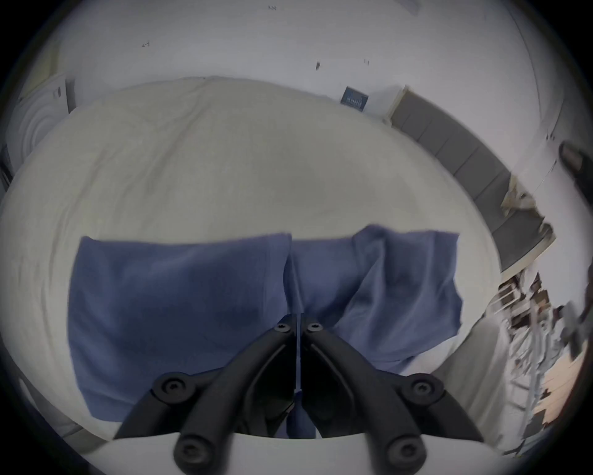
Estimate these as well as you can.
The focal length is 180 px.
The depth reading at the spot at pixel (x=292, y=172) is 248 mm.
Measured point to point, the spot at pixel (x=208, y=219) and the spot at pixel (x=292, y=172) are 142 mm apart.
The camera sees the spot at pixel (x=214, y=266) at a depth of 127 mm.
